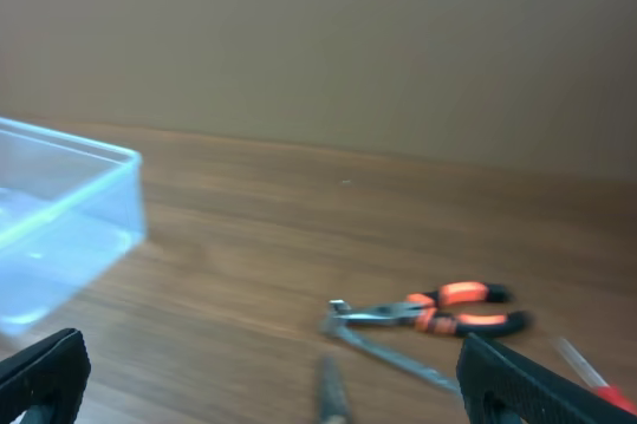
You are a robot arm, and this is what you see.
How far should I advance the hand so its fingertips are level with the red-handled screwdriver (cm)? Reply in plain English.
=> 15.1 centimetres in the pointing direction.
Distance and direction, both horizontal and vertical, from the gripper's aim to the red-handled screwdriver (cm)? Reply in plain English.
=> Go 23.1 centimetres to the right and 15.2 centimetres down.
